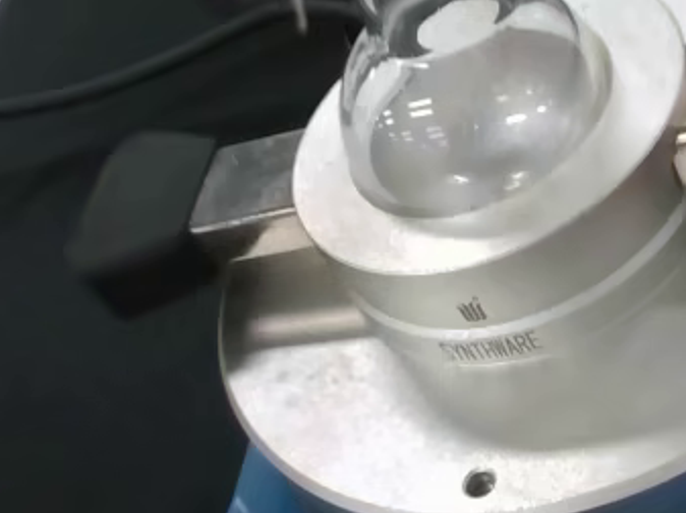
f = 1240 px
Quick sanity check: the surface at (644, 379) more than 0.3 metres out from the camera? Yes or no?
No.
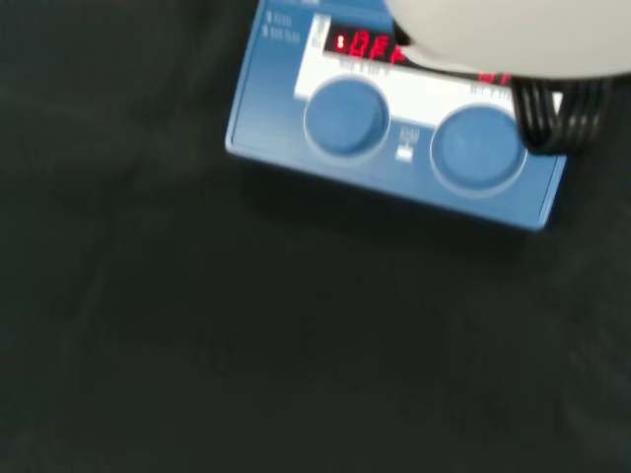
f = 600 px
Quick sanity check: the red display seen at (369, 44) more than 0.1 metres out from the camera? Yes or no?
Yes.
